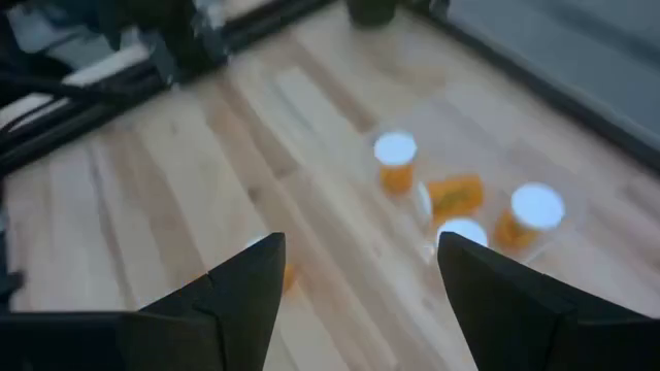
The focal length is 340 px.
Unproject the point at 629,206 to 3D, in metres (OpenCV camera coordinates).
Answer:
(0.329, 0.021, 0.366)

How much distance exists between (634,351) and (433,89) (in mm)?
493

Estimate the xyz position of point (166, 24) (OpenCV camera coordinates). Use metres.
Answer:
(-0.258, -0.256, 0.520)

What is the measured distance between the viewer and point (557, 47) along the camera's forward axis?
22.03 inches

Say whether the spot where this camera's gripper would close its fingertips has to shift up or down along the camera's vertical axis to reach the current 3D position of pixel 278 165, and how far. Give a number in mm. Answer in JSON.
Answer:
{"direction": "up", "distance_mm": 49}

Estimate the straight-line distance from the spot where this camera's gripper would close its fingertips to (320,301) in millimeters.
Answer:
278

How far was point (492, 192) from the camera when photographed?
39.8cm

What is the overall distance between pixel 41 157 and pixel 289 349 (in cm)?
52.2

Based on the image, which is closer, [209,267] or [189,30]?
[209,267]

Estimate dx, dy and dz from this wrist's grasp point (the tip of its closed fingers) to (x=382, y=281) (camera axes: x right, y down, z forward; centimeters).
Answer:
(4.5, 8.5, 25.6)

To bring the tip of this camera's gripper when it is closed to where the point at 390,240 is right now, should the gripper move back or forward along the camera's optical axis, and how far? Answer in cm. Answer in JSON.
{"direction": "forward", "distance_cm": 27.8}

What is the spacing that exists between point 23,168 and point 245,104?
0.376m

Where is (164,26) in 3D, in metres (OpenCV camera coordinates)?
(-0.263, -0.254, 0.523)

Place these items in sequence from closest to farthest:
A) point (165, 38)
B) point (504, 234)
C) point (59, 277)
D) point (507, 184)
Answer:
point (504, 234) → point (507, 184) → point (59, 277) → point (165, 38)

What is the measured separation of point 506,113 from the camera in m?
0.453

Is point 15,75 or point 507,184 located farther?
point 15,75

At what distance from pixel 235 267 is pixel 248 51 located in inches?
23.83

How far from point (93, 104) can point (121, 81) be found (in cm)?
6.6

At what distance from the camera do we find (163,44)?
54.9 centimetres

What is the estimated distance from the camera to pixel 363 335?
0.341 m

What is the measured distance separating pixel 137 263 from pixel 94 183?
0.553 feet

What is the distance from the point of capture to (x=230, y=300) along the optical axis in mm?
63

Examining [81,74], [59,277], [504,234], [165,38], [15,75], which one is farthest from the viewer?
[81,74]

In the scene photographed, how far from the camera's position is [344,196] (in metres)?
0.426

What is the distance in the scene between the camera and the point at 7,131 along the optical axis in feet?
1.817

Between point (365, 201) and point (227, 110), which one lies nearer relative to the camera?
point (365, 201)

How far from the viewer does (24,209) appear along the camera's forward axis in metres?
0.493
